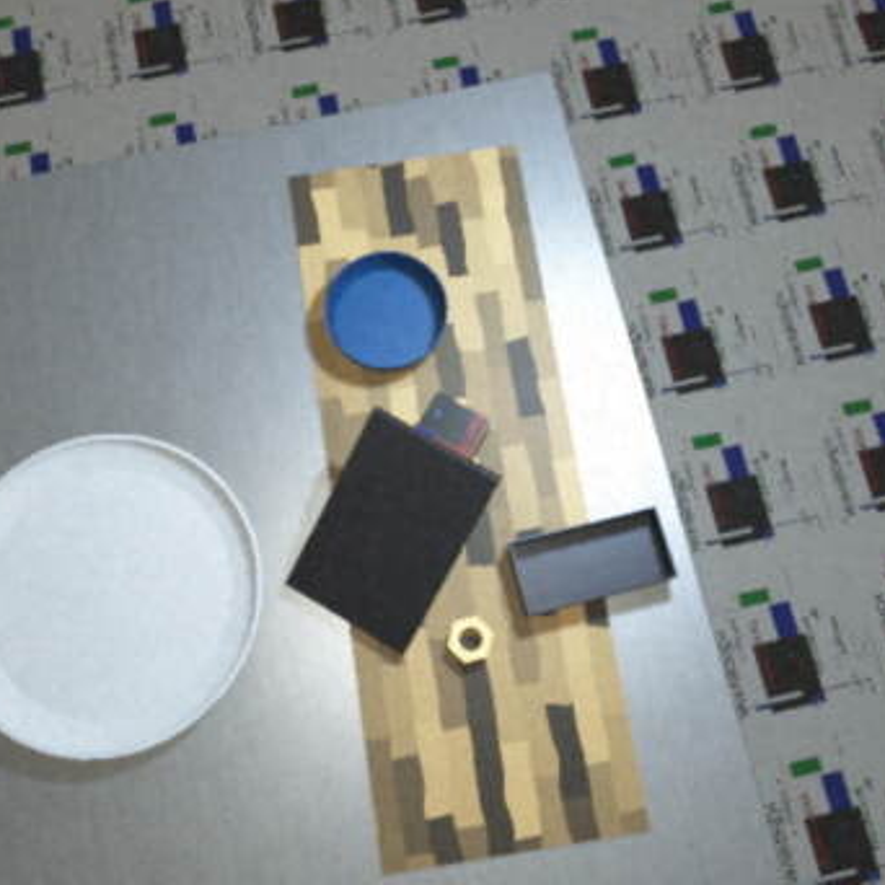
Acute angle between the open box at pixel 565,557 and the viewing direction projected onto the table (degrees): 72 degrees
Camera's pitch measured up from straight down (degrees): 13 degrees
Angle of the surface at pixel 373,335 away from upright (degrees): 90 degrees
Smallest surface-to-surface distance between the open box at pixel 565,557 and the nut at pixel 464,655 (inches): 1.2 inches
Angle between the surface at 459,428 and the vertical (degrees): 90 degrees
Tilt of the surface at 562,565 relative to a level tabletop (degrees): 0 degrees
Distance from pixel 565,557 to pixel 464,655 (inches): 4.7 inches
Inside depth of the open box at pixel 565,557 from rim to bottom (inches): 1.1 inches
